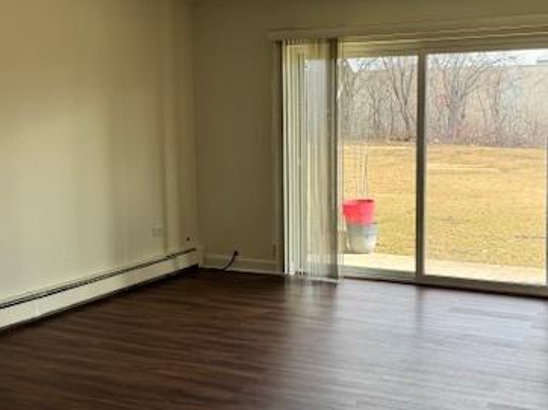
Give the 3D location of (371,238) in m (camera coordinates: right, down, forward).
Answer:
(0.85, 0.29, 5.79)

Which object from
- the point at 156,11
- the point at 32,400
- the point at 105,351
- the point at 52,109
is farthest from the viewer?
the point at 156,11

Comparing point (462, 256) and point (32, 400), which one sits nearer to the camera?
point (32, 400)

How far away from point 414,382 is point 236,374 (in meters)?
0.96

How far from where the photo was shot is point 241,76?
6134 mm

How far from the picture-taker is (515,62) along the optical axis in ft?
16.4

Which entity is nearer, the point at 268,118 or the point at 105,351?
the point at 105,351

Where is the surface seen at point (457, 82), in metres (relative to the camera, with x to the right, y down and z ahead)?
(1.47, -0.98, 5.24)

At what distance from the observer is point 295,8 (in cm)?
577

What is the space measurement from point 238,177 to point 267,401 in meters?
3.20

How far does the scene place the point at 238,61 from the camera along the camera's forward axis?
612cm

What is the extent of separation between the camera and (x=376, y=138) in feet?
18.5

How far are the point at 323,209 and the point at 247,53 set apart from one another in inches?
61.8

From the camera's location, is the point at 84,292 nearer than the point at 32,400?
No

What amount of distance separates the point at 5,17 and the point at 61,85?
61 cm

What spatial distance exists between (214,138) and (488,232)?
2.66 m

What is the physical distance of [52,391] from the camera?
3.62m

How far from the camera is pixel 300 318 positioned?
4.72 meters

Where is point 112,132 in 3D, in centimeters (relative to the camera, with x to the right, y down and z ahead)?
(-126, -58, 552)

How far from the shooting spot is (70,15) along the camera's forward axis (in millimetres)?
5073

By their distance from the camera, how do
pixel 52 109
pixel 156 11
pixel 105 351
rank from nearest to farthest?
pixel 105 351
pixel 52 109
pixel 156 11

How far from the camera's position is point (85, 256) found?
210 inches

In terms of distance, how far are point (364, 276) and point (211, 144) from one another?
1.89 meters
